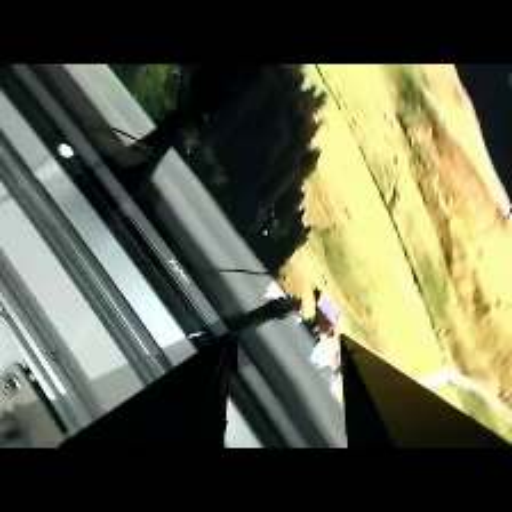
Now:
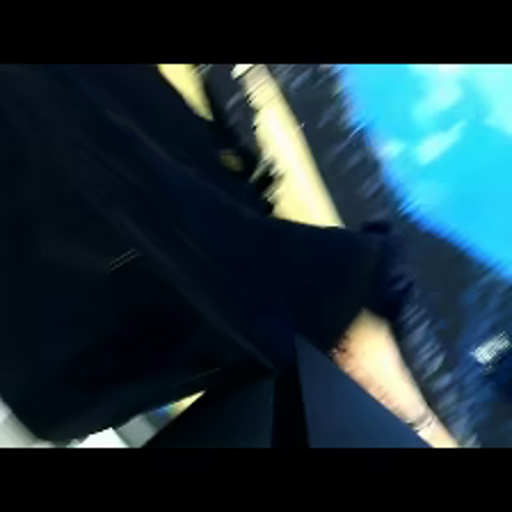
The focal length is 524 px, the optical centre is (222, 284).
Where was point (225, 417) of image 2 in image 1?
on the gripper
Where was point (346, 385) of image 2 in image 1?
on the gripper
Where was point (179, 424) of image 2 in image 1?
on the gripper
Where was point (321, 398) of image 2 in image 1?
on the gripper
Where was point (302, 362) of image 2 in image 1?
on the gripper
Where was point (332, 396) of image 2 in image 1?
on the gripper
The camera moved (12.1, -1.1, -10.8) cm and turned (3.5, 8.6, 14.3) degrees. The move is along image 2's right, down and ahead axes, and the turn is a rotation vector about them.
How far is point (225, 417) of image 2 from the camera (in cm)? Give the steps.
Match in image 1: it moves with the camera, so can't triangulate
Depth ≈ 11.1 cm
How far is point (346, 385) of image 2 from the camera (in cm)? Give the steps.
Match in image 1: it moves with the camera, so can't triangulate
Depth ≈ 12.8 cm
